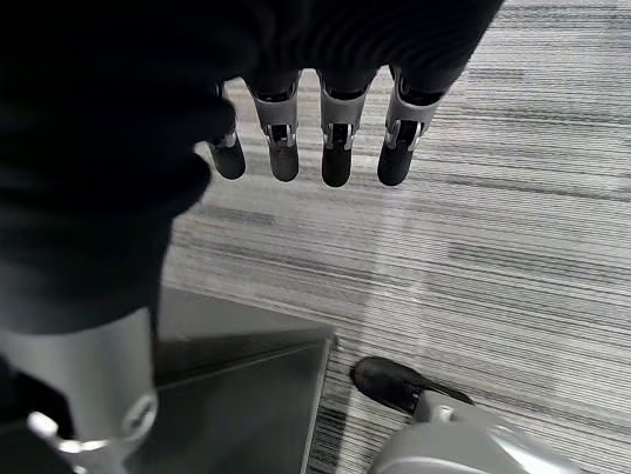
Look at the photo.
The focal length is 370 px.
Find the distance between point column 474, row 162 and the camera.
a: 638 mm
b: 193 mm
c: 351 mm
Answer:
a
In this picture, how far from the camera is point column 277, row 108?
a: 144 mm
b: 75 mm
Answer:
a
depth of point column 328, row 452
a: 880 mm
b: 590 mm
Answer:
b
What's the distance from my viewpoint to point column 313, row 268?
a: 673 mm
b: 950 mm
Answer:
a
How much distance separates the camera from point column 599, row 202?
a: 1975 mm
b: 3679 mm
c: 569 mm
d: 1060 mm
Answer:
c
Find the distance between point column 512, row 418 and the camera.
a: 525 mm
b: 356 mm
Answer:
a
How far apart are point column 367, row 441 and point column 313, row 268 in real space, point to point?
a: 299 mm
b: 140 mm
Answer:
a
